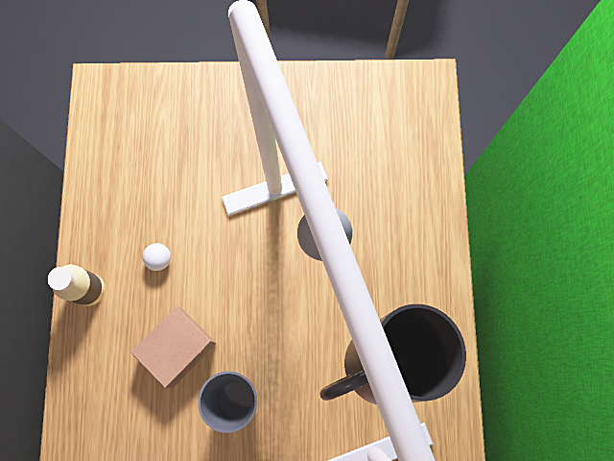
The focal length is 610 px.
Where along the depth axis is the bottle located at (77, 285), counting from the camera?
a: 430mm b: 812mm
b: 812mm
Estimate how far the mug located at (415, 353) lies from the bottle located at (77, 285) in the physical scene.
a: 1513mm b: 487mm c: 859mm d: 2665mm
b: 487mm
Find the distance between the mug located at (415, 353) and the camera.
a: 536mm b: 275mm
a: 536mm
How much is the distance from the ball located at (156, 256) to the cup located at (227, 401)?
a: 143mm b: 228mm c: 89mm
b: 228mm
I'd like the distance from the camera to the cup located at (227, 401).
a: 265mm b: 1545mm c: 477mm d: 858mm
d: 858mm
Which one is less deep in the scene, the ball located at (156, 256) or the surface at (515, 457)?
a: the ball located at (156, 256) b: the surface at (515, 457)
a: the ball located at (156, 256)
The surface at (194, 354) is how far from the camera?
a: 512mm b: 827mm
b: 827mm
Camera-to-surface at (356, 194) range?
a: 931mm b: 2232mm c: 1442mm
a: 931mm
